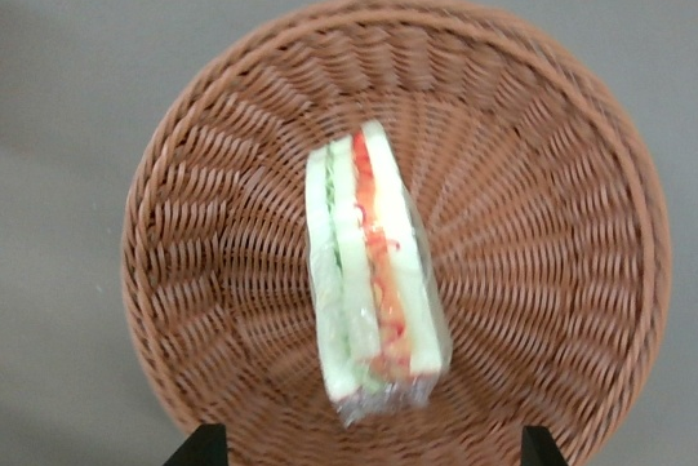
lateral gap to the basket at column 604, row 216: right by 12 cm
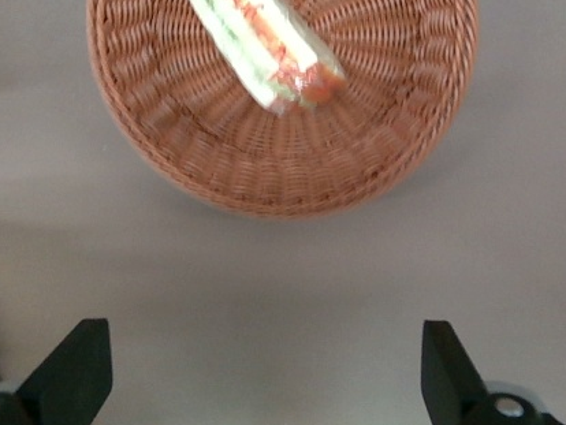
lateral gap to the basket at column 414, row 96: right by 10 cm
